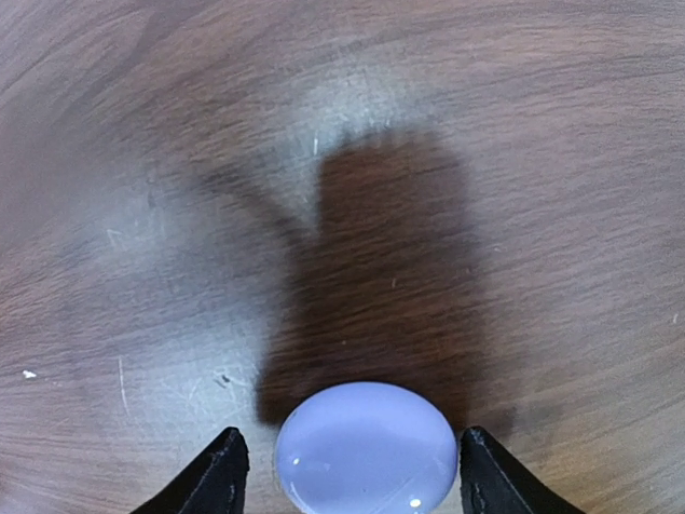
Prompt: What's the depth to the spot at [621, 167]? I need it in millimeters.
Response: Roughly 78 mm.

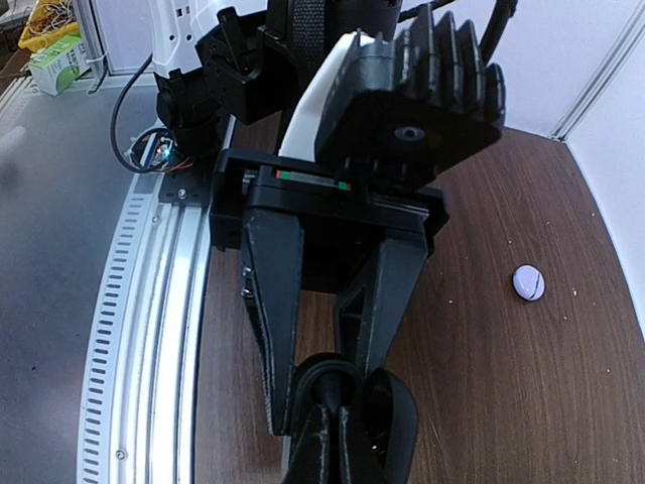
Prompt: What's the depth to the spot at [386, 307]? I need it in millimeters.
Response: Roughly 119 mm.

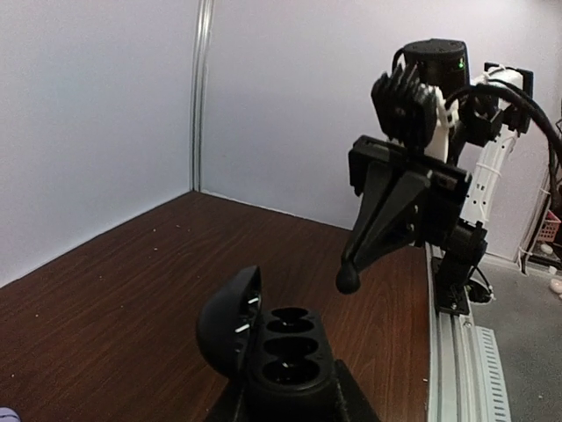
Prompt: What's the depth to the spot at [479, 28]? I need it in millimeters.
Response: Roughly 501 mm.

